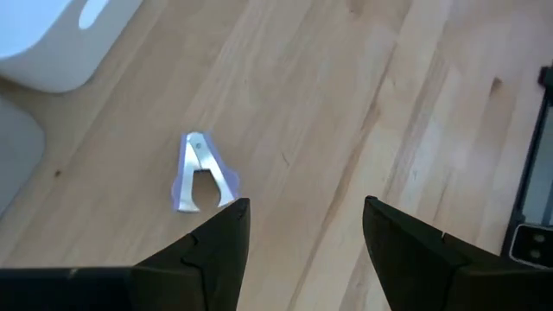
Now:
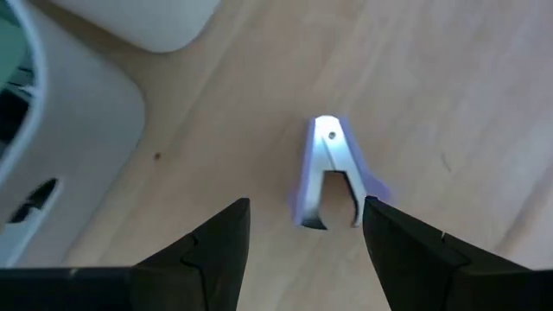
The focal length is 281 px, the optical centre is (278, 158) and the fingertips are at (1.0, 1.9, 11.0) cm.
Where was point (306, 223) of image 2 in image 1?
[181, 207]
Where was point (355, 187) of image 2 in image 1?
[217, 179]
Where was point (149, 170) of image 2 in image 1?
[52, 184]
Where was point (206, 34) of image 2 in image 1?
[94, 80]
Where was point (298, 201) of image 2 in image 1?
[175, 193]
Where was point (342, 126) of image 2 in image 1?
[205, 139]
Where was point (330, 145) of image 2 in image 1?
[197, 152]
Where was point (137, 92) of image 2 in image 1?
[35, 123]
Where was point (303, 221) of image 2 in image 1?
[179, 207]
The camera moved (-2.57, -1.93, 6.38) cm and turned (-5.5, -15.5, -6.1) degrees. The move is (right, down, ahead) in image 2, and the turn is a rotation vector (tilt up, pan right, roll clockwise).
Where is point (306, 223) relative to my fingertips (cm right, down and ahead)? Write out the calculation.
Same point in image 1: (181, 207)
Lens distortion: small
With the camera's turn undone = (181, 207) rotated by (5.5, 15.5, 6.1) degrees = (258, 172)
Disparity in y = 172 - 223 = -51 px
Pixels from centre = 172 - 158 = 14 px
Depth = (focal length · move down - pixels from centre · move ahead) / disparity = (281 · (-1.93) - 14 · 6.38) / (-51) = (-542.33 - 89.32) / (-51) = -631.65 / (-51) = 12.4 cm
Right of the camera = (x - centre x) · depth / focal length = (306 - 278) · 12.4 / 281 = 1.2 cm
Down from the camera = (y - centre y) · depth / focal length = (223 - 158) · 12.4 / 281 = 2.9 cm
From the fingertips = (right, down, depth) - fingertips = (1.2, 2.9, 12.4) - (1.0, 1.9, 11.0) = (0.2, 1.0, 1.4) cm
Between the fingers? maybe
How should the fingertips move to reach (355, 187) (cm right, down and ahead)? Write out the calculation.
Same point in image 1: (217, 179)
Lens distortion: small
With the camera's turn undone = (217, 179) rotated by (5.5, 15.5, 6.1) degrees = (294, 149)
Disparity in x = 294 - 355 = -61 px
Pixels from centre = 294 - 278 = 16 px
Depth = (focal length · move right - pixels from centre · move ahead) / disparity = (281 · (-2.57) - 16 · 6.38) / (-61) = (-722.17 - 102.08) / (-61) = -824.25 / (-61) = 13.5 cm
Right of the camera = (x - centre x) · depth / focal length = (355 - 278) · 13.5 / 281 = 3.7 cm
Down from the camera = (y - centre y) · depth / focal length = (187 - 158) · 13.5 / 281 = 1.4 cm
From the fingertips = (right, down, depth) - fingertips = (3.7, 1.4, 13.5) - (1.0, 1.9, 11.0) = (2.7, -0.5, 2.5) cm
Between the fingers? no
